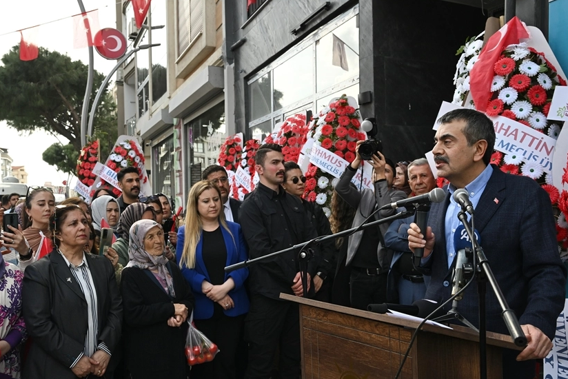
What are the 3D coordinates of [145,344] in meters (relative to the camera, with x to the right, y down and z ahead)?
(-0.99, 1.11, 3.80)

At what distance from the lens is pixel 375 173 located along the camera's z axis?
478cm

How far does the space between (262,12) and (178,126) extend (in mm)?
8856

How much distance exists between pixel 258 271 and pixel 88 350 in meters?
1.43

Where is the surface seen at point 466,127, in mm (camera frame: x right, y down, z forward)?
(854, -290, 2543)

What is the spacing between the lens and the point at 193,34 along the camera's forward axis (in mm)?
15666

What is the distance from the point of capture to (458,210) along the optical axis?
2.61 metres

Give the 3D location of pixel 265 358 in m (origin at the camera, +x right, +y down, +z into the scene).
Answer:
(-0.15, 1.36, 4.27)

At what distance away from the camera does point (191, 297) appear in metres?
4.16

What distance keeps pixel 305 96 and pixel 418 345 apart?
8207 millimetres

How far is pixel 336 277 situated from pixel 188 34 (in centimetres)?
1325

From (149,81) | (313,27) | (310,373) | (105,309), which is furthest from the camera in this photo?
(149,81)

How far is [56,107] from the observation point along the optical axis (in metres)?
28.1

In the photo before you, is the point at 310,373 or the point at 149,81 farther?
the point at 149,81

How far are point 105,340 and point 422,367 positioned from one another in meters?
2.33

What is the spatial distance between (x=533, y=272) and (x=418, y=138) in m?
5.28

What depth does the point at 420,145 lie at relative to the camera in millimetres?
7585

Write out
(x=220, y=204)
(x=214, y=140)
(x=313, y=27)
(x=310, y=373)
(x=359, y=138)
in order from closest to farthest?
(x=310, y=373), (x=220, y=204), (x=359, y=138), (x=313, y=27), (x=214, y=140)

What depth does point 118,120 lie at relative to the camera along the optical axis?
3395 cm

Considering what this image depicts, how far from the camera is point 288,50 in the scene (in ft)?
34.2

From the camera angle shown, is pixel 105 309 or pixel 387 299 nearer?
pixel 105 309

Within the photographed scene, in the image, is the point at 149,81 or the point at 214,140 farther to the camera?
the point at 149,81

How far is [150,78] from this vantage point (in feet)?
77.6
